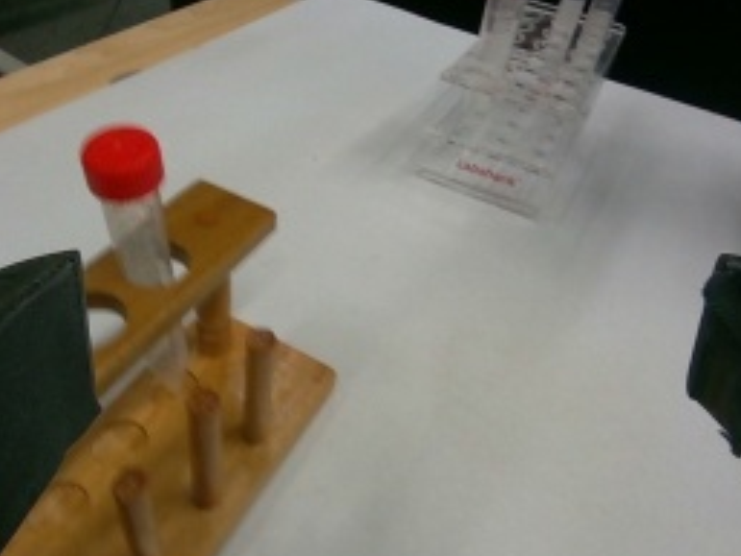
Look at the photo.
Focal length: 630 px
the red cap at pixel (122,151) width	0.020 metres
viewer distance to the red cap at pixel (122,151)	0.165 metres
